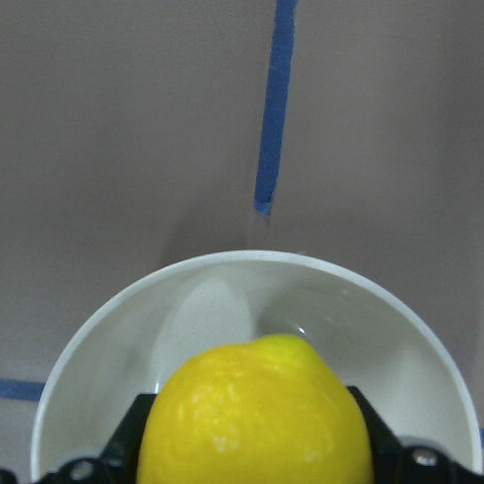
### Moving forward 6.9 cm along where it's aimed, does the hand stay short of the bowl at (202, 303)? Return JSON.
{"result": false}

### Is the bowl at (202, 303) leftwards compared to the claw? Return JSON.
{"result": true}

